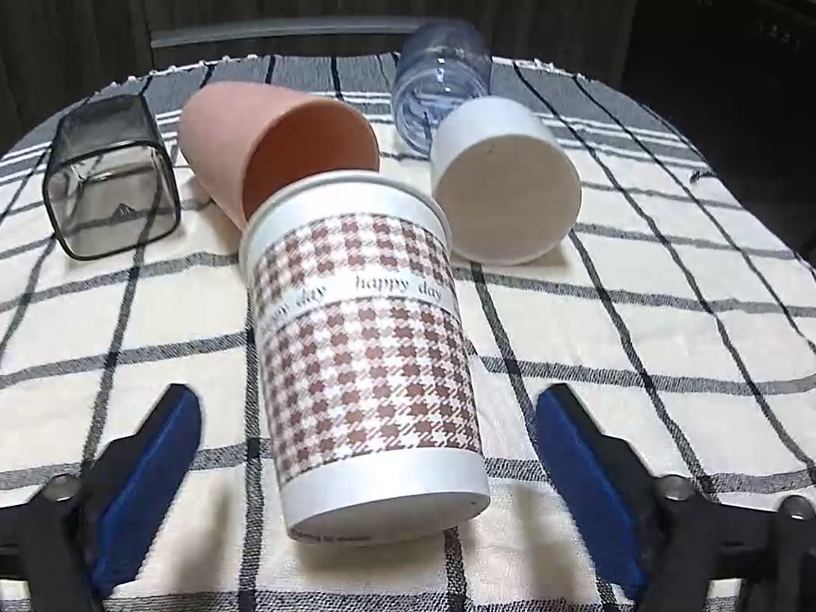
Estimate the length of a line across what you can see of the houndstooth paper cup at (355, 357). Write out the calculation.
Real span: about 5.4 cm
Endpoints: (259, 372), (465, 341)
Span in pixels = sqrt((465 - 259)^2 + (372 - 341)^2) = 208 px
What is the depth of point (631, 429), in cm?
15.1
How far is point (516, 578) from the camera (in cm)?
11.2
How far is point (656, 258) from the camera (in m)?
0.228
